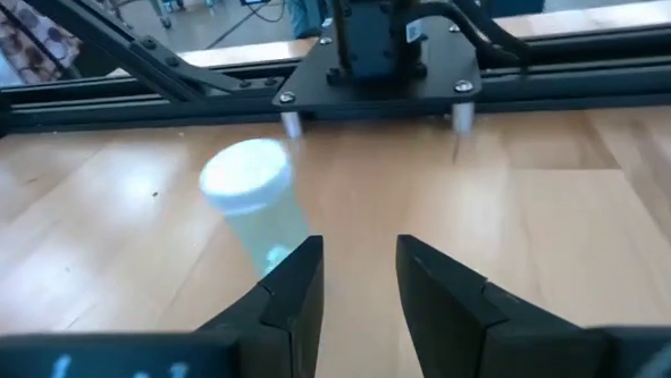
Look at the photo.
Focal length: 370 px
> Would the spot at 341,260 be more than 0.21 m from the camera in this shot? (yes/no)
No
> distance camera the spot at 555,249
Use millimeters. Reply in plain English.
The estimated depth of the spot at 555,249 from the camera is 138 mm.
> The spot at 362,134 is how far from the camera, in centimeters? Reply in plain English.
The spot at 362,134 sits 22.9 cm from the camera.
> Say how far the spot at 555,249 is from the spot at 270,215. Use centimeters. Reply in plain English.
The distance of the spot at 555,249 from the spot at 270,215 is about 10.8 cm.
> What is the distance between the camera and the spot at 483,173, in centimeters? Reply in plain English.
The spot at 483,173 appears at a camera distance of 18.0 cm.
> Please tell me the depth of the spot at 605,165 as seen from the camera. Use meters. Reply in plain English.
The estimated depth of the spot at 605,165 from the camera is 0.171 m.
